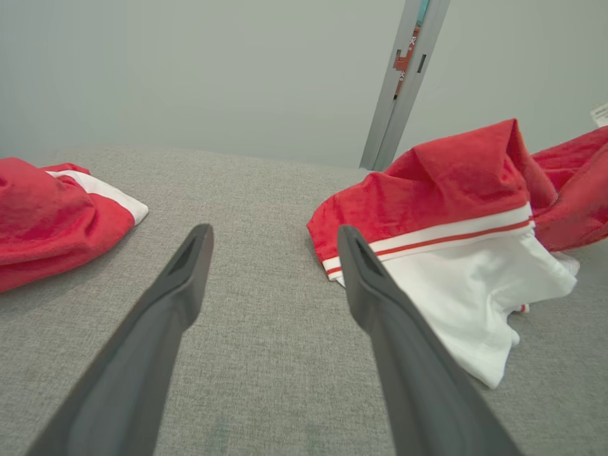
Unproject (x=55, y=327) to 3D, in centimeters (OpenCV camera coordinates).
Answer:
(-15.7, 6.4, 17.8)

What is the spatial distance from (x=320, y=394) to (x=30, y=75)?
87.7 cm

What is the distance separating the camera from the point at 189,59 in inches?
24.08

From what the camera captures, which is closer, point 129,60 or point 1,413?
point 1,413

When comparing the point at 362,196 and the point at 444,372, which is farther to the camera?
the point at 362,196

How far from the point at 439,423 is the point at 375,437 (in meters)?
0.140

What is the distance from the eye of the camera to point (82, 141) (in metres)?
0.701

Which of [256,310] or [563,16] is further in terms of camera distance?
[563,16]

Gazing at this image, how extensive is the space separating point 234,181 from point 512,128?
0.258m

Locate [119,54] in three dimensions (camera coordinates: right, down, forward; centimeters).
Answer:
(-39.0, -37.1, 59.6)

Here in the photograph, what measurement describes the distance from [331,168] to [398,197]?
0.188 meters

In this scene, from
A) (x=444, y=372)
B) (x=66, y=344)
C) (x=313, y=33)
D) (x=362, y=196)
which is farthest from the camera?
(x=313, y=33)

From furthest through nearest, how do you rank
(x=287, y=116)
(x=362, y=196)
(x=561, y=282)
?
(x=287, y=116) → (x=362, y=196) → (x=561, y=282)

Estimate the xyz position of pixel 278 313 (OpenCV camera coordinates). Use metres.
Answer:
(-0.018, 0.060, 0.218)

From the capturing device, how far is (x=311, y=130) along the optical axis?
713 mm

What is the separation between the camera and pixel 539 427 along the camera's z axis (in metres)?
0.193

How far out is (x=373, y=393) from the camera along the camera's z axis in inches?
7.43

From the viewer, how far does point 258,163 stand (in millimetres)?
412

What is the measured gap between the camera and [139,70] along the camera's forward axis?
2.029 ft

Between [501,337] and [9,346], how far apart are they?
310 mm

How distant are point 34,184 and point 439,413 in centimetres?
23.6

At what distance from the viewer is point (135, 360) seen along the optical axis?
0.058 m

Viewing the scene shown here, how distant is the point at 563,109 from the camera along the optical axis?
2.338 feet
